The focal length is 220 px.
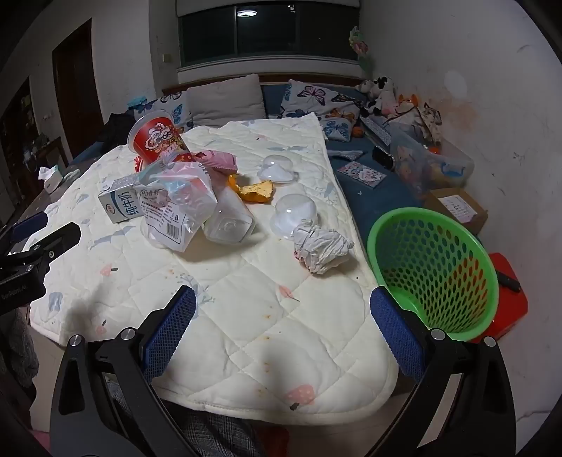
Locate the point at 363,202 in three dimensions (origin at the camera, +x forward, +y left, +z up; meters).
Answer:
(0.830, -0.323, 0.099)

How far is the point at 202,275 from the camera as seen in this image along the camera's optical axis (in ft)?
0.753

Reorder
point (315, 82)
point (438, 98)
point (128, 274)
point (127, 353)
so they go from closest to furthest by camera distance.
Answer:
point (127, 353), point (128, 274), point (438, 98), point (315, 82)

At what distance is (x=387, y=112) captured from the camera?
47.90 inches

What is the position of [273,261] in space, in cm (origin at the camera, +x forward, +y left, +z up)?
(24.6, 1.0, -3.9)

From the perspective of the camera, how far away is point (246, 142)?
520 millimetres

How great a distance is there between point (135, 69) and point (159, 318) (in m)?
2.334

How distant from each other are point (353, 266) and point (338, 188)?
0.534ft

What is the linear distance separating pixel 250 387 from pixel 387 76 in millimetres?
2009

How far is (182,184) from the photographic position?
207 mm

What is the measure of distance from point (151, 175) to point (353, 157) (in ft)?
3.660

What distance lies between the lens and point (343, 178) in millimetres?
967

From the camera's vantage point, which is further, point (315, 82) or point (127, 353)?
point (315, 82)

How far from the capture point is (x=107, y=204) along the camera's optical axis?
270 mm

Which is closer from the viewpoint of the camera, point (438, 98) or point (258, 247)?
point (258, 247)

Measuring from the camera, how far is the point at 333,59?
1.766 metres

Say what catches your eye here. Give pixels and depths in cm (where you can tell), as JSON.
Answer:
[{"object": "cardboard box", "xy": [457, 207], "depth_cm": 71.2}, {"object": "clear storage box", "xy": [432, 165]}, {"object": "green basket", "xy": [436, 271], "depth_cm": 39.8}, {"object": "red stool", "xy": [509, 309]}, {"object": "tissue", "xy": [323, 248], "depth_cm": 20.5}, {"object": "bag", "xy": [176, 207], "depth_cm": 22.5}]

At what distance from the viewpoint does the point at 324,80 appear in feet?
5.284
